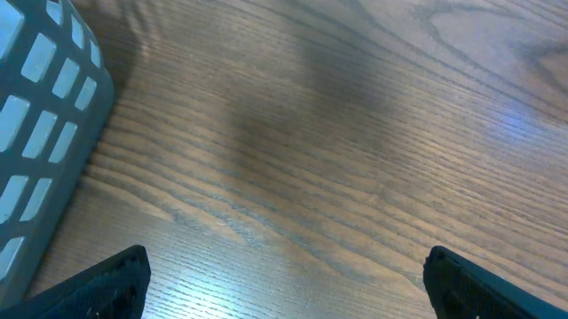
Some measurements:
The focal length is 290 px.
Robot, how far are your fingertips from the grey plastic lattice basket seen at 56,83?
15.7 centimeters

